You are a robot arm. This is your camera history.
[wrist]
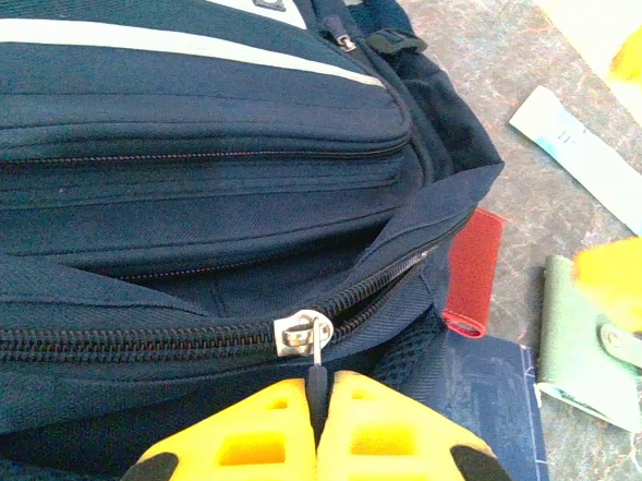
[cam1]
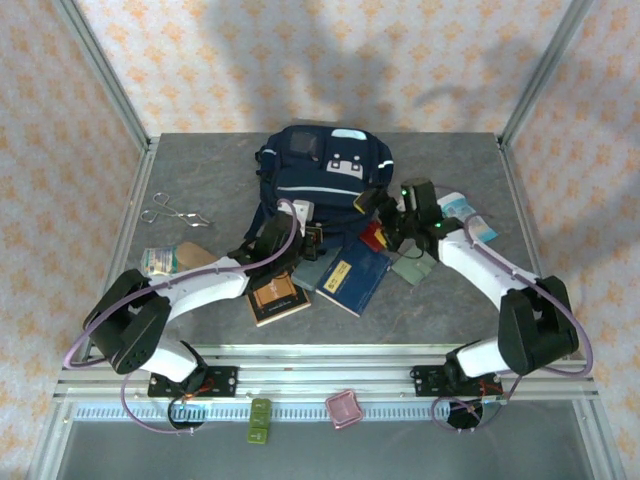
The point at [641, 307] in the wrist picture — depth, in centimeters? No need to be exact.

17 cm.

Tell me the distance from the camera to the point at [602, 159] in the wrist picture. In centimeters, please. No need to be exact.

42 cm.

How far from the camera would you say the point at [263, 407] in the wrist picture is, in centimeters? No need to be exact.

8 cm.

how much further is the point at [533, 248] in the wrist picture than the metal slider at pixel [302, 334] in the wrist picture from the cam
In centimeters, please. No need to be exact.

24 cm.

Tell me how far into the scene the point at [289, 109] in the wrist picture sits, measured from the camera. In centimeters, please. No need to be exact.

18 cm.

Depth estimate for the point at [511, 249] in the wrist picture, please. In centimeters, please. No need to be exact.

33 cm.

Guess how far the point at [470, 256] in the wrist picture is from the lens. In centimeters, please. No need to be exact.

29 cm.

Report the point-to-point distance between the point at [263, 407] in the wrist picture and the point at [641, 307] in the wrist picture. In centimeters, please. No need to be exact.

16 cm.

